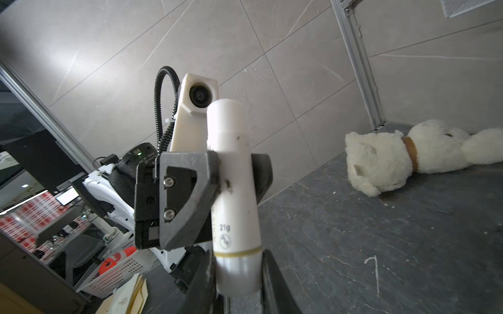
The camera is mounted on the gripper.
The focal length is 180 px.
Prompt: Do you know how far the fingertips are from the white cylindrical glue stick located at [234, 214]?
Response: 2.9 centimeters

